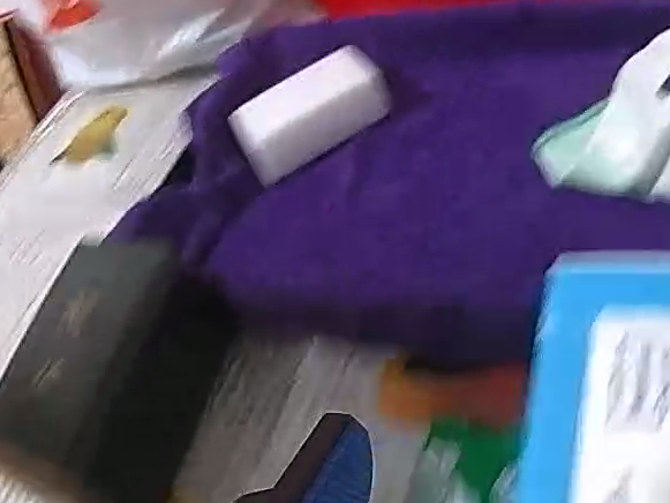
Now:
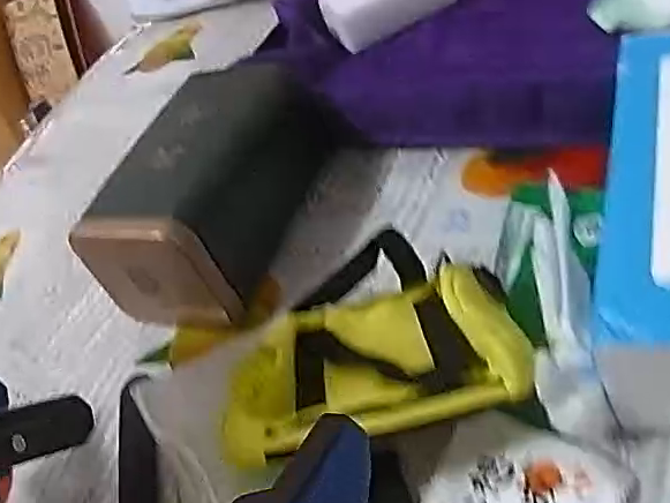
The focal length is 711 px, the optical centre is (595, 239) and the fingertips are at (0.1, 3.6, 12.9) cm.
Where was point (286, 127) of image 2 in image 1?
[182, 314]
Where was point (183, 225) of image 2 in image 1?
[69, 479]
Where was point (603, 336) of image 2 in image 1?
out of view
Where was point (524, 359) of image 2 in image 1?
out of view
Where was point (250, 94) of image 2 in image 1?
[139, 283]
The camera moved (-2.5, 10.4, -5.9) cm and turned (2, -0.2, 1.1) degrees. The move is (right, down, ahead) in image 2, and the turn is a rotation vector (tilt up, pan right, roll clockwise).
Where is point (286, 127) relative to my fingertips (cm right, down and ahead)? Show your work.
Same point in image 1: (182, 314)
Lens distortion: too large to triangulate
Estimated depth ~ 31.6 cm
Right of the camera ~ -14.9 cm
Down from the camera ~ -5.4 cm
Offset = (right, down, depth) - fingertips = (-14.9, -5.4, 31.6) - (0.1, 3.6, 12.9) = (-15.0, -9.0, 18.7) cm
Between the fingers? no
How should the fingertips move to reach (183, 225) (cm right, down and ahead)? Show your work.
Same point in image 1: (69, 479)
Lens distortion: too large to triangulate
Estimated depth ~ 25.2 cm
Right of the camera ~ -16.6 cm
Down from the camera ~ -0.6 cm
Offset = (right, down, depth) - fingertips = (-16.6, -0.6, 25.2) - (0.1, 3.6, 12.9) = (-16.7, -4.2, 12.3) cm
Between the fingers? no
